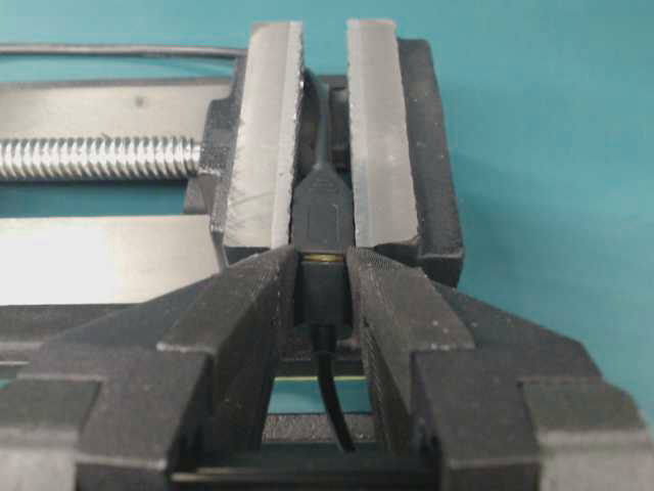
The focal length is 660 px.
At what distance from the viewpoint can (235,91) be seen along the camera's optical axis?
0.804 ft

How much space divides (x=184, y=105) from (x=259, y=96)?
0.208 ft

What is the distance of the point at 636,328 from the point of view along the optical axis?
22.9 cm

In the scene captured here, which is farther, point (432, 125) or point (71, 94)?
point (71, 94)

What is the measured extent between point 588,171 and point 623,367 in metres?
0.103

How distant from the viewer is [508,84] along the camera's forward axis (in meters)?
0.339

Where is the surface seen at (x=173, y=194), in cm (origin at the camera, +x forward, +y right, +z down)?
(28.5, -6.4, -2.5)

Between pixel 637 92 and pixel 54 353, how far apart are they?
324mm

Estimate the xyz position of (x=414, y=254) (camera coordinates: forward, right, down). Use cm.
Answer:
(18.6, 2.6, 0.0)

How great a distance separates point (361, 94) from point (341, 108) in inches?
1.72

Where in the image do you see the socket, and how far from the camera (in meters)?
[325, 210], 0.195 meters

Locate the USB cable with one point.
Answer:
(325, 297)

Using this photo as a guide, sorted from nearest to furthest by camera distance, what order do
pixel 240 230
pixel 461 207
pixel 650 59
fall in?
pixel 240 230
pixel 461 207
pixel 650 59

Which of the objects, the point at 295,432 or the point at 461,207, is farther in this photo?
the point at 461,207

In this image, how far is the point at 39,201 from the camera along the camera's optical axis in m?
0.284

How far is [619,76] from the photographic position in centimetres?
34.0

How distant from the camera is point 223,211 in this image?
199 millimetres

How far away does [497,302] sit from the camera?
23.9cm

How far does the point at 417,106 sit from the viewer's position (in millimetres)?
239
